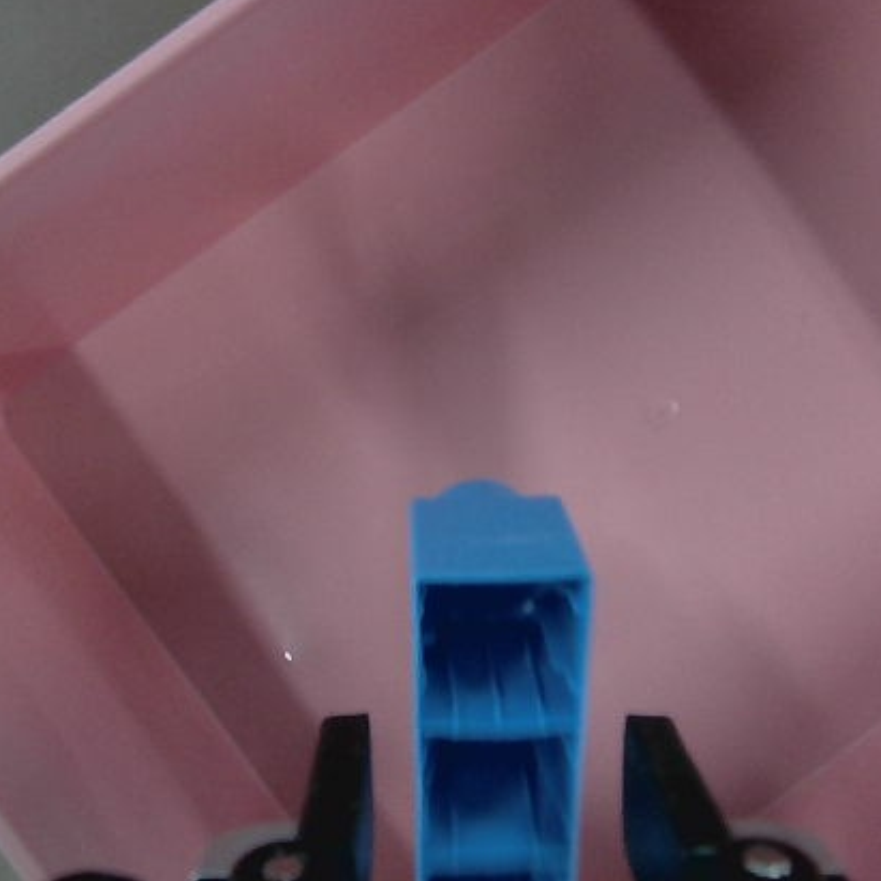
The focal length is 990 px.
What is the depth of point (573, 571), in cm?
18.9
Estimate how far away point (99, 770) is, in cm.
21.4
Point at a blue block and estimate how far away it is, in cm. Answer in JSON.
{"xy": [502, 579], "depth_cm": 18.2}
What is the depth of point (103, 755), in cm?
22.0
